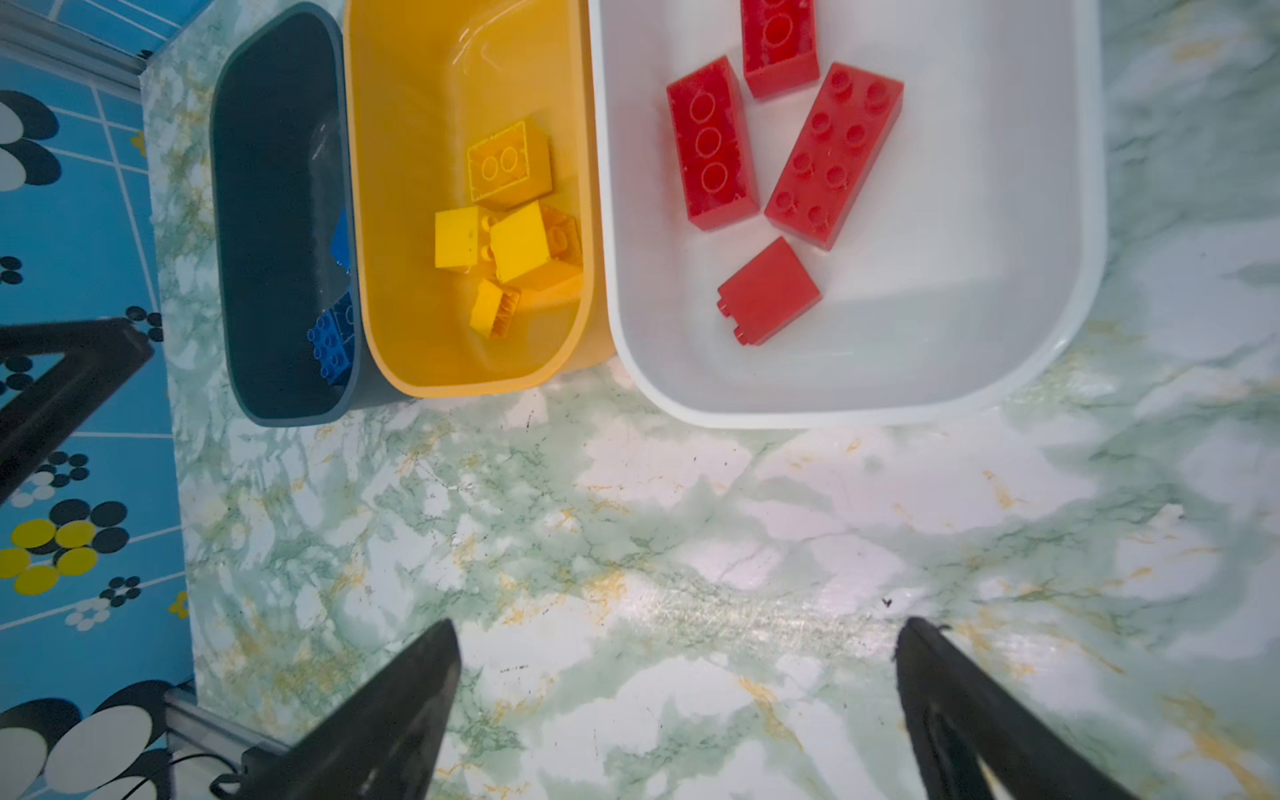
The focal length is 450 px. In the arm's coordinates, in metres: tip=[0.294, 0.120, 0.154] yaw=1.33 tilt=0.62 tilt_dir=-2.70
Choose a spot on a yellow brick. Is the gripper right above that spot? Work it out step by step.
Yellow brick: pixel (509, 162)
Going straight down, the gripper lands at: (786, 497)
Error right in the image ≈ -0.157 m
Error up in the image ≈ 0.179 m
Image right, in the arm's axes = (cos(yaw), sin(yaw)) = (cos(1.33), sin(1.33)) = (0.238, 0.971)
Image up, in the arm's axes = (-sin(yaw), cos(yaw)) = (-0.971, 0.238)
Move = error right × image right + error up × image up = -0.157 × (0.238, 0.971) + 0.179 × (-0.971, 0.238) = (-0.211, -0.110) m
Target = tip + move = (0.294, 0.120) + (-0.211, -0.110) = (0.083, 0.010) m
Length of the move = √((-0.211)² + (-0.110)²) = 0.238 m
Lined up (within 0.02 m)? 0.238 ≥ 0.02, so no
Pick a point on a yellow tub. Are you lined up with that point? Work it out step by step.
Yellow tub: pixel (455, 68)
Going straight down, the gripper lands at: (786, 497)
Error right in the image ≈ -0.218 m
Error up in the image ≈ 0.256 m
Image right, in the arm's axes = (cos(yaw), sin(yaw)) = (cos(1.33), sin(1.33)) = (0.238, 0.971)
Image up, in the arm's axes = (-sin(yaw), cos(yaw)) = (-0.971, 0.238)
Move = error right × image right + error up × image up = -0.218 × (0.238, 0.971) + 0.256 × (-0.971, 0.238) = (-0.300, -0.151) m
Target = tip + move = (0.294, 0.120) + (-0.300, -0.151) = (-0.006, -0.031) m
Length of the move = √((-0.300)² + (-0.151)²) = 0.336 m
Lined up (within 0.02 m)? 0.336 ≥ 0.02, so no
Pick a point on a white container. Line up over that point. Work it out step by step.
White container: pixel (957, 279)
Going straight down, the gripper lands at: (786, 497)
Error right in the image ≈ 0.072 m
Error up in the image ≈ 0.095 m
Image right, in the arm's axes = (cos(yaw), sin(yaw)) = (cos(1.33), sin(1.33)) = (0.238, 0.971)
Image up, in the arm's axes = (-sin(yaw), cos(yaw)) = (-0.971, 0.238)
Move = error right × image right + error up × image up = 0.072 × (0.238, 0.971) + 0.095 × (-0.971, 0.238) = (-0.075, 0.093) m
Target = tip + move = (0.294, 0.120) + (-0.075, 0.093) = (0.219, 0.213) m
Length of the move = √((-0.075)² + 0.093²) = 0.119 m
Lined up already (within 0.02 m)? 0.119 ≥ 0.02, so no
